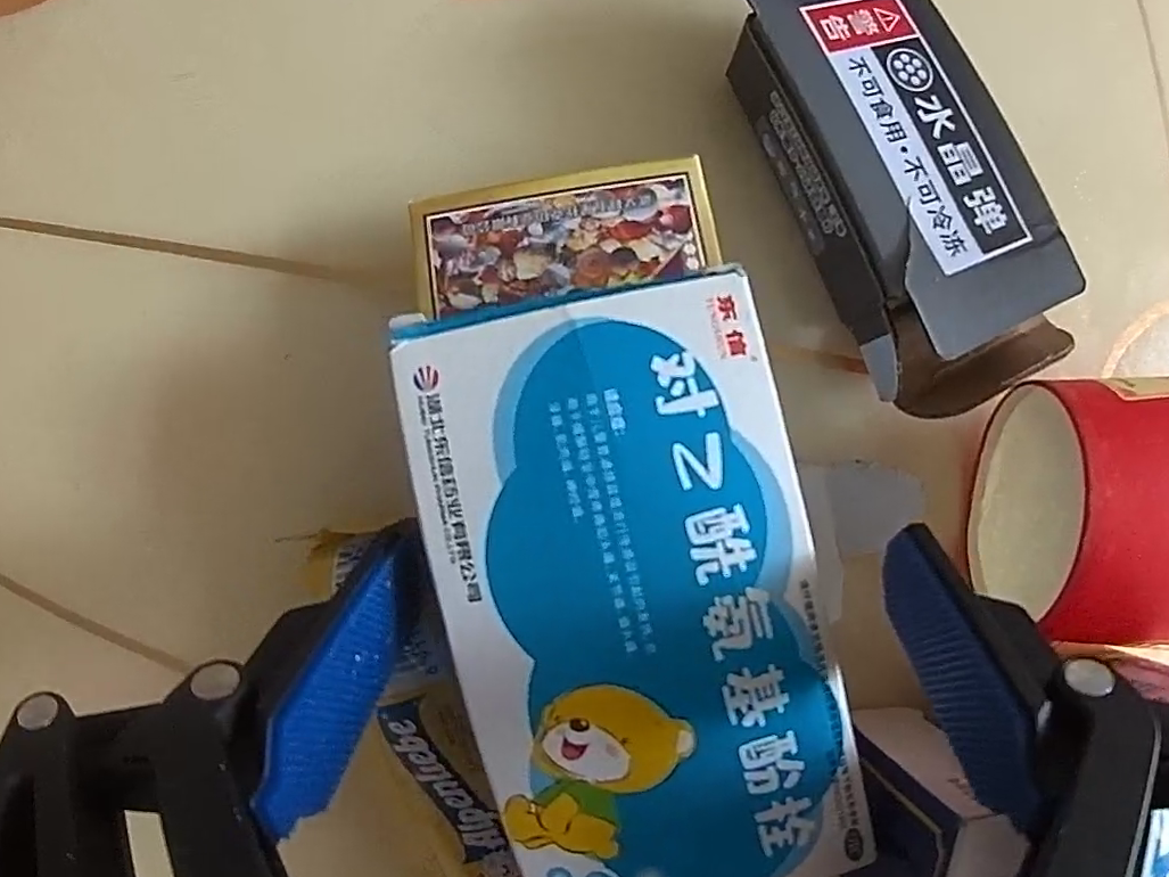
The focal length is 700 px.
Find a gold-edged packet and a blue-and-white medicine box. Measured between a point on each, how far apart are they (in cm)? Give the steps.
Gold-edged packet: at (562, 240), depth ~ 13.2 cm
Blue-and-white medicine box: at (614, 595), depth ~ 9.9 cm
Difference across the image ~ 5.8 cm
Depth difference = 13.2 - 9.9 = 3.3 cm
Straight-line distance = sqrt(difference across the image**2 + depth difference**2) = sqrt(5.8**2 + 3.3**2) = 6.7 cm
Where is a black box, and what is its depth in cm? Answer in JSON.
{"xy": [897, 161], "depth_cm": 13.7}
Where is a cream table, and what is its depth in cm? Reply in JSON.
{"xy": [203, 138], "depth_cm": 15.0}
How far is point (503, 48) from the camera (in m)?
0.162
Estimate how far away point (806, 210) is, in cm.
15.1
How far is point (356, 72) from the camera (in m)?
0.157
